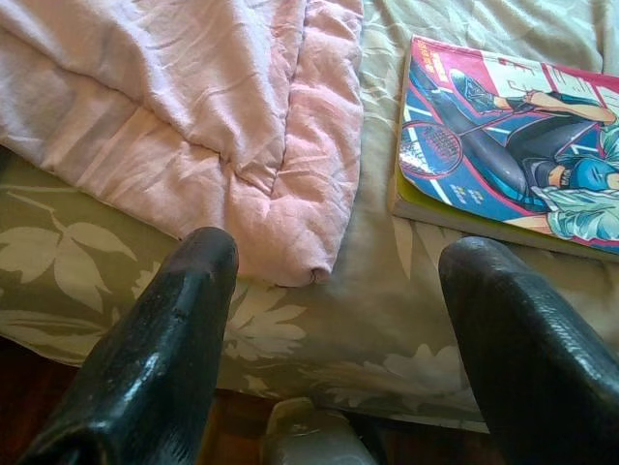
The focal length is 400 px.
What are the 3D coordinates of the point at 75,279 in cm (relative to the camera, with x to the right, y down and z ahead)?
(-13.9, 2.6, 22.7)

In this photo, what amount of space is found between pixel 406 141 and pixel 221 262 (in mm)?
181

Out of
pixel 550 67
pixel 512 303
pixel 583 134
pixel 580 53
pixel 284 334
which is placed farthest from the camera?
pixel 580 53

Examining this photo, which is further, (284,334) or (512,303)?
(284,334)

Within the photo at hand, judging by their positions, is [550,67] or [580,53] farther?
[580,53]

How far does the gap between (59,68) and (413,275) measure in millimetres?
221

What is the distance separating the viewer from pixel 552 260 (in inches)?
9.11

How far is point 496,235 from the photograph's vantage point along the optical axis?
0.23 metres

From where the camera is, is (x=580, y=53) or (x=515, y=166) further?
(x=580, y=53)

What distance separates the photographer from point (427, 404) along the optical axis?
1.001 feet

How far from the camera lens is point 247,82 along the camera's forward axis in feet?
0.73

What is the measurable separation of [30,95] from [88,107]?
0.03 m

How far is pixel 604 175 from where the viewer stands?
248 millimetres

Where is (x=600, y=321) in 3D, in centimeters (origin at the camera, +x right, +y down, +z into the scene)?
(16.8, 5.0, 22.8)

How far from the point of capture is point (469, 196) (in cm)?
22.4

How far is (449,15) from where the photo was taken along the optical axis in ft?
1.03

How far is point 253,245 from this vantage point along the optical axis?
0.21 metres

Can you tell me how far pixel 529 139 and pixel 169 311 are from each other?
26.4 centimetres

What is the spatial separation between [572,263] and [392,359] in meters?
0.12

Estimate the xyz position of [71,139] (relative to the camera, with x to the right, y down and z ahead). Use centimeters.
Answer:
(-12.9, -5.1, 20.6)

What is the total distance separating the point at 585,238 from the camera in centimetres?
22.4

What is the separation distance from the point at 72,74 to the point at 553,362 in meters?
0.24

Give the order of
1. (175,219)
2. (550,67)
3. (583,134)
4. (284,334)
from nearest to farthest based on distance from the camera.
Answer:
(175,219)
(284,334)
(583,134)
(550,67)
